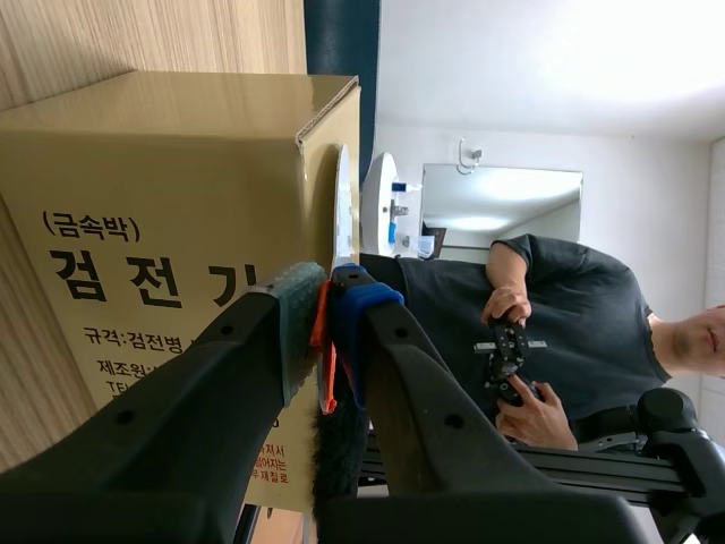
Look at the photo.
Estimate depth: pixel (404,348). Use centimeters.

8.4 cm

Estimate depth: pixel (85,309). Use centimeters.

15.4 cm

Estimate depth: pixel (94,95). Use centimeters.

15.5 cm

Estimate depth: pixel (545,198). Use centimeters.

287.9 cm

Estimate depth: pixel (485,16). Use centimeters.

161.5 cm

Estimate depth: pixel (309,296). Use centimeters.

11.3 cm

